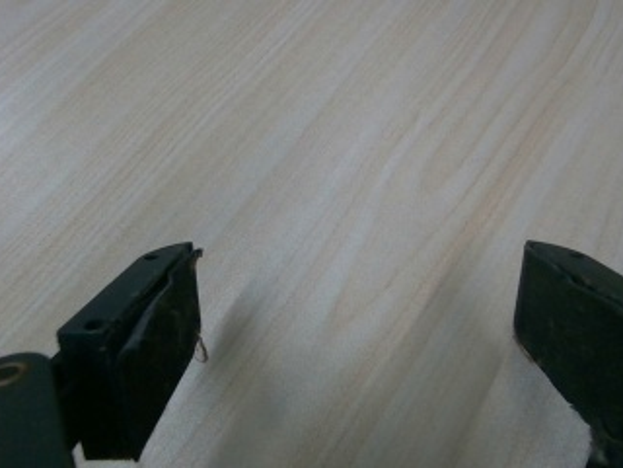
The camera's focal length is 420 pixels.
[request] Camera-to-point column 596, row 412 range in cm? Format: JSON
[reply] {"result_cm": 6.8}
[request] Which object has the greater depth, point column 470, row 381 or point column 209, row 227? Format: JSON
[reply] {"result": "point column 209, row 227"}
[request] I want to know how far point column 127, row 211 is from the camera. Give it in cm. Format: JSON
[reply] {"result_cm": 13.4}
